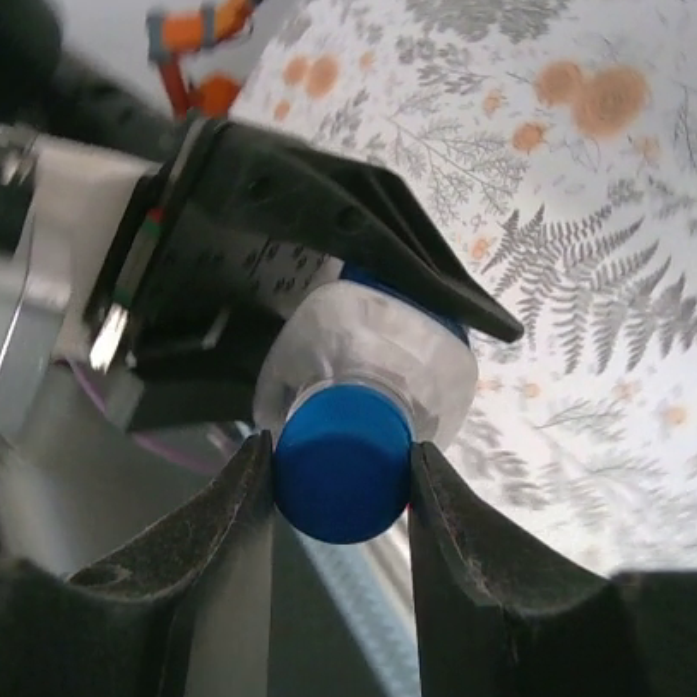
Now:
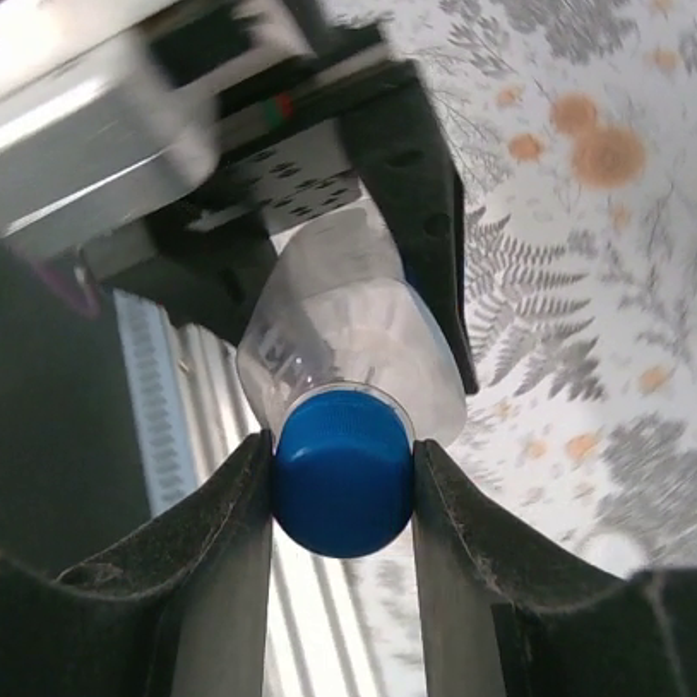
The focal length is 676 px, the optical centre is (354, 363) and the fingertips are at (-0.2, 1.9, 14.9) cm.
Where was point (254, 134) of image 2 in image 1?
[150, 250]
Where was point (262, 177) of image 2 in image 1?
[195, 277]
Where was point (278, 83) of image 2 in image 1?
[143, 204]
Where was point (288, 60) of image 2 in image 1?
[139, 183]
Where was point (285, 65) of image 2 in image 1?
[139, 188]
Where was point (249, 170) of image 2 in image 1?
[171, 279]
